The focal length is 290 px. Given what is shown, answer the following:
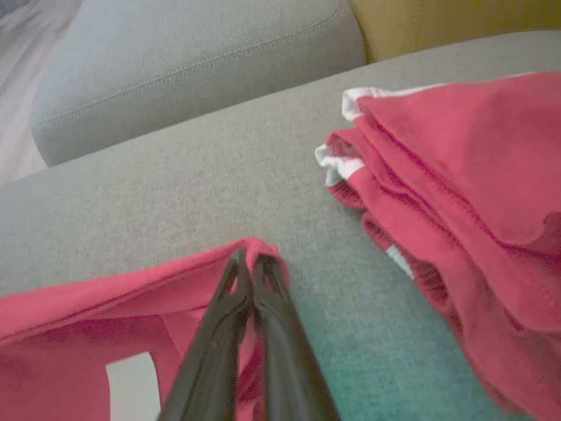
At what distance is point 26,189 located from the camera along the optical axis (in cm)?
25.7

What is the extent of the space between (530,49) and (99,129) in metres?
0.510

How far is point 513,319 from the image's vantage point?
92 mm

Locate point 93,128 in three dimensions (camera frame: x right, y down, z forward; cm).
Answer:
(-28.5, -12.6, 41.8)

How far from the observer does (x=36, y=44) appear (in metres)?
1.741

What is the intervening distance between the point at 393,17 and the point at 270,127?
0.284m

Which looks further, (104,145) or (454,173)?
(104,145)

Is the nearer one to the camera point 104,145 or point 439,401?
point 439,401

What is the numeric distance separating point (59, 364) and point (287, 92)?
27.5cm

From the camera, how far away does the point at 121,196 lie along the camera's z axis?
8.34 inches

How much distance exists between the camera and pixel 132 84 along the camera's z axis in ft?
1.331

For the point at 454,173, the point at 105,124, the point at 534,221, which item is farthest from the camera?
the point at 105,124

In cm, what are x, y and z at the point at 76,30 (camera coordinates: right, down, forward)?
(-39.4, -35.0, 52.9)

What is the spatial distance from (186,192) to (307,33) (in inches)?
12.87

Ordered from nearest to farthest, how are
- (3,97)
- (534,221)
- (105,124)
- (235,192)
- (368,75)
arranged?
(534,221), (235,192), (368,75), (105,124), (3,97)

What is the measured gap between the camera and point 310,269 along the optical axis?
0.493ft

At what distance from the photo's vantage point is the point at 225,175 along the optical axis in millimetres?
204

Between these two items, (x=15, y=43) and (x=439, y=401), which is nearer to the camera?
(x=439, y=401)

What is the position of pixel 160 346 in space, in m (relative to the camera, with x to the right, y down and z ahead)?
(-0.058, 0.066, 0.130)

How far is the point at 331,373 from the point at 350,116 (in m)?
0.135

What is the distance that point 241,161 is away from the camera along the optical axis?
211mm

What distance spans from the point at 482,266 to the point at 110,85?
48.8cm

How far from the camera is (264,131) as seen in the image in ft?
0.762
